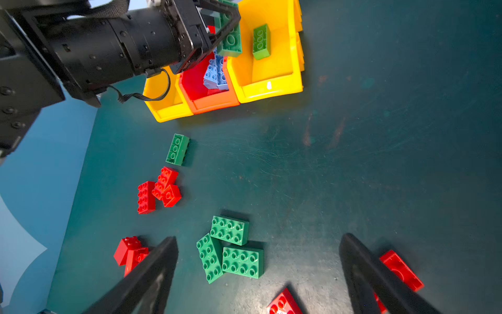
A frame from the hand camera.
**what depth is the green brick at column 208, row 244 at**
about 303 millimeters

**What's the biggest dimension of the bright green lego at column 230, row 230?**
about 67 millimeters

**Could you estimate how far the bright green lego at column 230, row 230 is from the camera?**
about 291 millimeters

